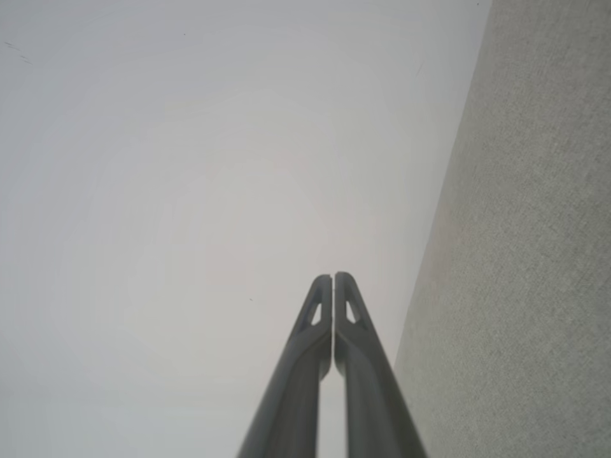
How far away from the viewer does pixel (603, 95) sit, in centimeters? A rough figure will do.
14

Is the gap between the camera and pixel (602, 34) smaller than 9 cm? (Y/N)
N

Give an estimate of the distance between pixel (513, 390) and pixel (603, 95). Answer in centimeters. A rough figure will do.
20

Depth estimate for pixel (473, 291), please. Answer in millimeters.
280

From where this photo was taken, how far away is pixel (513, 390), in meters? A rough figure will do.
0.21

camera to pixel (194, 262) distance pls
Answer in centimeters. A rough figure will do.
63

